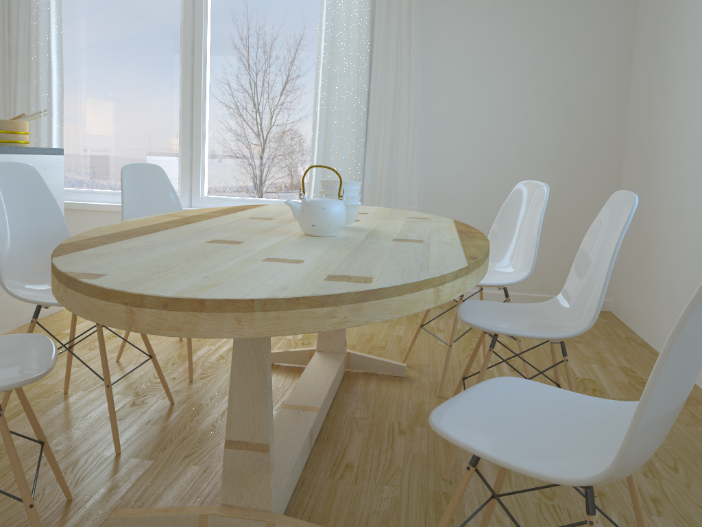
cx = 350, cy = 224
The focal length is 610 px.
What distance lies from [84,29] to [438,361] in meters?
3.64

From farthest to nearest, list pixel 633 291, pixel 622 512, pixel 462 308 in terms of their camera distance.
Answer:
1. pixel 633 291
2. pixel 462 308
3. pixel 622 512

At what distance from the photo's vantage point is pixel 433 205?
428cm

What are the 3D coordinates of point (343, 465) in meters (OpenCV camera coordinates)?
(-0.02, 0.76, 1.91)

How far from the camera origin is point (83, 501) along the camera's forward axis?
1657 mm

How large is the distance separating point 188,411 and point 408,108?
2.63 meters

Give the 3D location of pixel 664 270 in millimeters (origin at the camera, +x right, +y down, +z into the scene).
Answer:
(1682, 244, 3255)

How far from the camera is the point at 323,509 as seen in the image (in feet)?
5.47

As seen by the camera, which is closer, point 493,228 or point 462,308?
point 462,308

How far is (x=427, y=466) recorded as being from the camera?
193 centimetres

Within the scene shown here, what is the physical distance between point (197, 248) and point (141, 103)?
11.4 ft

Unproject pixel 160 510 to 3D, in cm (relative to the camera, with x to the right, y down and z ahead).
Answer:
(-47, 71, 151)

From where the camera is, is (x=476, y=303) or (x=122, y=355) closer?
(x=476, y=303)

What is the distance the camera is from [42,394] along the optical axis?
92.7 inches

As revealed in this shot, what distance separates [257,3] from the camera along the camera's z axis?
4.40m

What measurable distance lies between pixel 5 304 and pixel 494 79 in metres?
3.25

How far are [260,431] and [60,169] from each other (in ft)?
8.64

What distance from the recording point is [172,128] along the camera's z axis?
15.0 ft

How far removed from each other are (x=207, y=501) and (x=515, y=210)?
1.84 meters

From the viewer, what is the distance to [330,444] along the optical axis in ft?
6.72

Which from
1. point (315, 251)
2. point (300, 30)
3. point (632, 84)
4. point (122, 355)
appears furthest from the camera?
point (300, 30)

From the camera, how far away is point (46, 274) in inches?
85.2

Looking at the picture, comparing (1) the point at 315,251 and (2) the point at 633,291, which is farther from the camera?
(2) the point at 633,291
